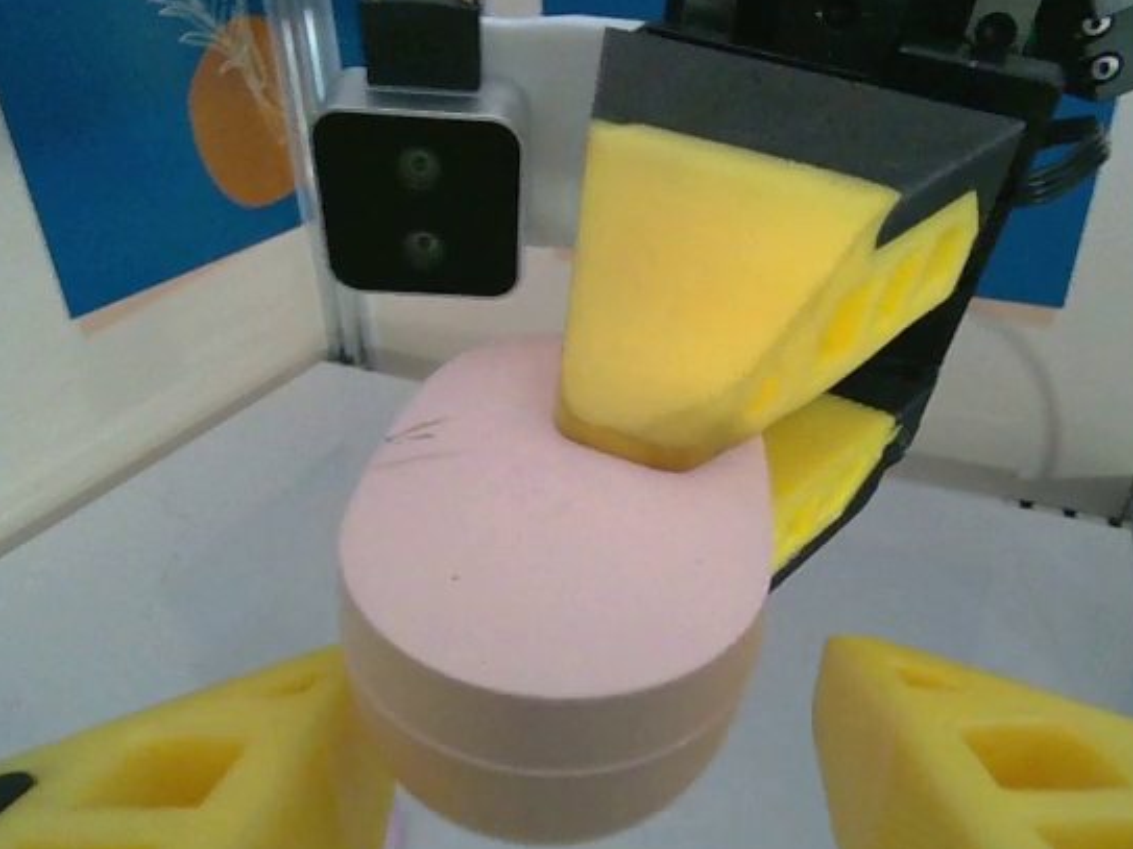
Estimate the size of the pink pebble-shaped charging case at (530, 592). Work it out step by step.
Physical size ≈ 3.7 cm
Opposite edges: (353, 503), (740, 698)
Size in pixels = √((740 - 353)² + (698 - 503)²) = 433 px
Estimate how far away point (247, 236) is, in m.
0.739
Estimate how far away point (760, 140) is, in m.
0.085
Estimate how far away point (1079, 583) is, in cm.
51.5
